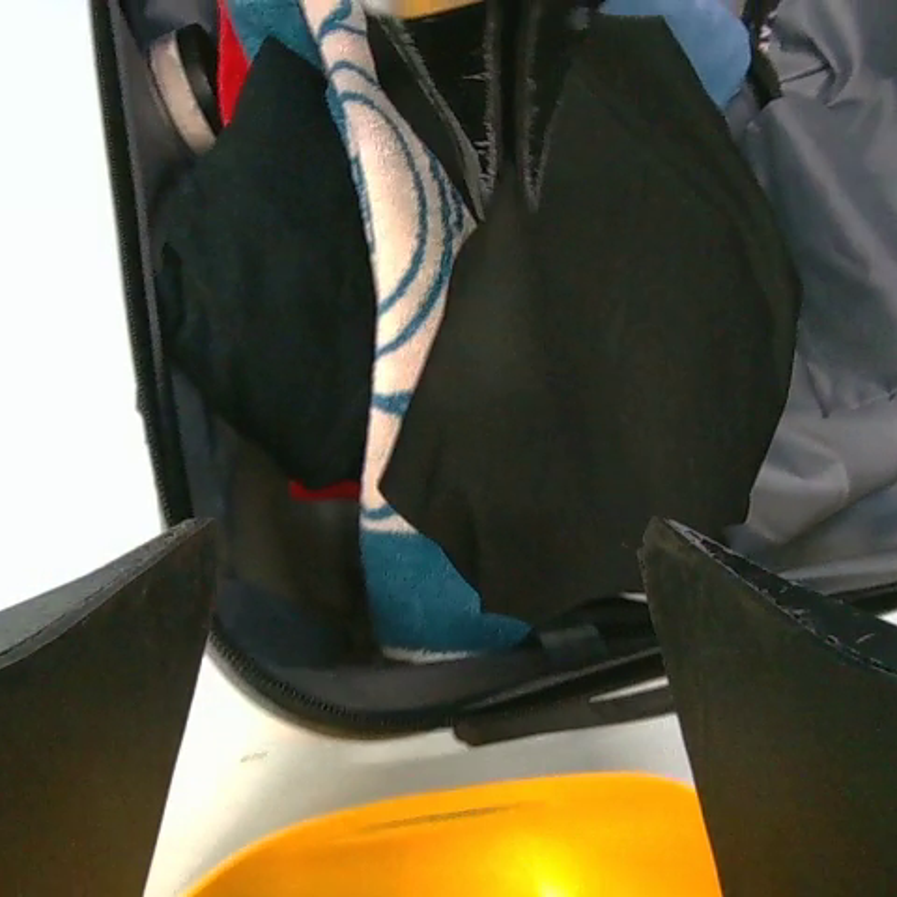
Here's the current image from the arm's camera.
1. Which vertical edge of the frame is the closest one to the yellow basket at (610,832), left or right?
right
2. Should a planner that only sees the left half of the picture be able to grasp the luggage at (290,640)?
yes
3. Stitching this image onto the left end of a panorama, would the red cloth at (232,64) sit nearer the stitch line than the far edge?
no
